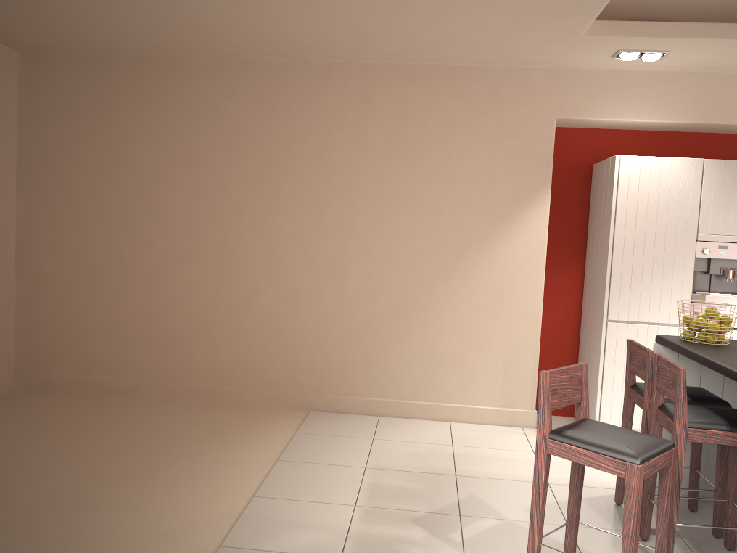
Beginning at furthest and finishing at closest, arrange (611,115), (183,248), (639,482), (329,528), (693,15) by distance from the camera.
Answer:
(183,248) → (611,115) → (693,15) → (329,528) → (639,482)

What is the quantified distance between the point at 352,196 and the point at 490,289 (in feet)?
4.61

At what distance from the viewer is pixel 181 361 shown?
572 cm

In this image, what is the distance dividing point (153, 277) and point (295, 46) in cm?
234

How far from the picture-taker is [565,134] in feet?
18.7

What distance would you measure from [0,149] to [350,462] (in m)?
4.00

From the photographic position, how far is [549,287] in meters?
5.79

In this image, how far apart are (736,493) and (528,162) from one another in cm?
290

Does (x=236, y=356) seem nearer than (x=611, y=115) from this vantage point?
No

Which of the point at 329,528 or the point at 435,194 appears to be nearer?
the point at 329,528

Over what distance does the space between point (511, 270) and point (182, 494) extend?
309 centimetres

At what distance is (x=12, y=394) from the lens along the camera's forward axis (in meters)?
5.69

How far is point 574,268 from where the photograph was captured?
18.9 feet

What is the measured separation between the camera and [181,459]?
437 cm

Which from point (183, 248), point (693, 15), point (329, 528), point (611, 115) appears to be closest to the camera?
point (329, 528)

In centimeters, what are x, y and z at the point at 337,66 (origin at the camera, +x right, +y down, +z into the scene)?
(-26, -177, 541)

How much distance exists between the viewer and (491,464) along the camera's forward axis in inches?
178

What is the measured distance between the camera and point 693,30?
14.2ft

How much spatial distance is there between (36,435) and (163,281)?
1.61 m

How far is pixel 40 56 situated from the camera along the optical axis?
5.65 meters

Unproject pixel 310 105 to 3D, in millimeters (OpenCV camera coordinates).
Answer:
(-496, -1451, 5457)

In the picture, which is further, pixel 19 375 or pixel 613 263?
pixel 19 375

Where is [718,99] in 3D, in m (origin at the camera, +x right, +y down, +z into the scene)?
(2.80, -1.41, 5.14)
